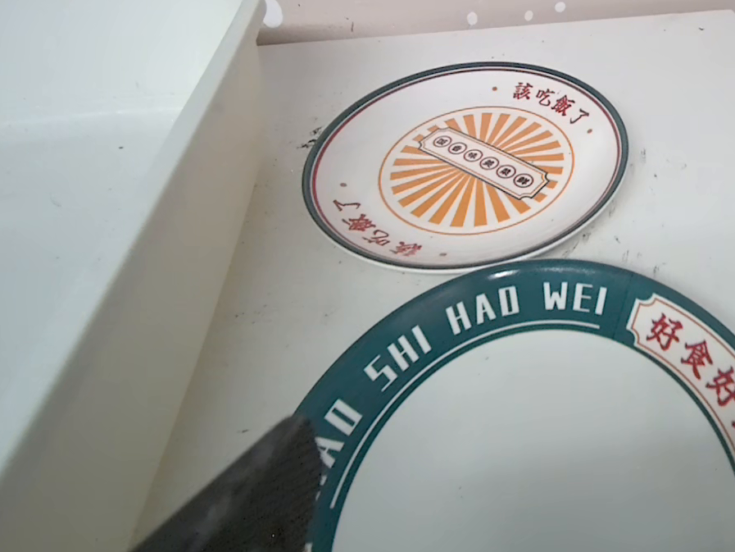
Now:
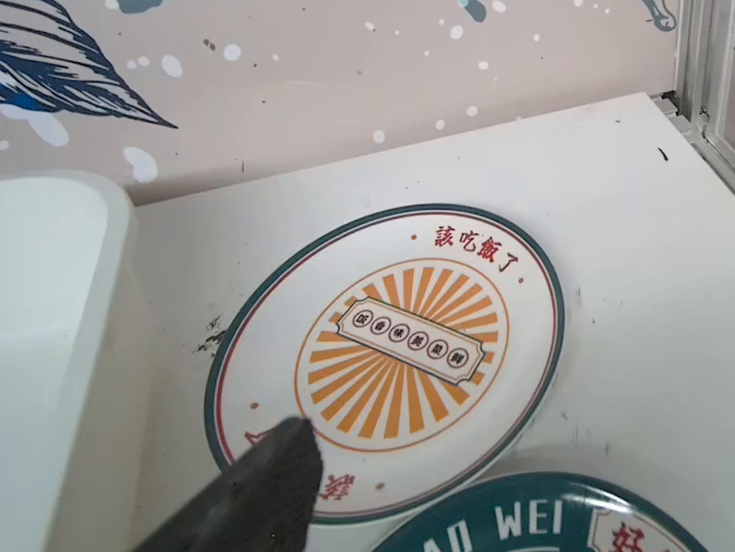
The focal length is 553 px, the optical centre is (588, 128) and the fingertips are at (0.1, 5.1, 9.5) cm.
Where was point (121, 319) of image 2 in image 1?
[231, 98]
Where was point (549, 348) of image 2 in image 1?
[608, 182]
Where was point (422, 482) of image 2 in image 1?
[480, 255]
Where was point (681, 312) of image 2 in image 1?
out of view
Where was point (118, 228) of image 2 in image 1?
[245, 14]
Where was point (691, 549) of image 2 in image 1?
[728, 341]
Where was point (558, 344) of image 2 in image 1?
[617, 180]
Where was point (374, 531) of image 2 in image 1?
[433, 277]
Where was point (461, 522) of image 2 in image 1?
[511, 288]
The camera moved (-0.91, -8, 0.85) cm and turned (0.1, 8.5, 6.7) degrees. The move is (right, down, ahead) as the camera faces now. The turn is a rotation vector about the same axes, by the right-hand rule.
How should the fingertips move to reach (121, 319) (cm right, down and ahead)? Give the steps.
Same point in image 1: (231, 98)
Lens distortion: small, but non-square pixels can throw off triangulation
Estimated depth ≈ 23.2 cm
Right of the camera ≈ -19.6 cm
Down from the camera ≈ 7.5 cm
From the fingertips = (right, down, depth) − fingertips = (-19.6, 7.5, 23.2) − (0.1, 5.1, 9.5) = (-19.7, 2.4, 13.7) cm
Would closing now pinch that exact spot? no
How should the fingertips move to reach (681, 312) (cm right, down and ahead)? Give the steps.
Same point in image 1: out of view, so can't triangulate
Estimated depth ≈ 32.6 cm
Right of the camera ≈ 5.5 cm
Down from the camera ≈ 10.1 cm
From the fingertips = (right, down, depth) − fingertips = (5.5, 10.1, 32.6) − (0.1, 5.1, 9.5) = (5.4, 5.0, 23.1) cm
Would closing now pinch that exact spot? no
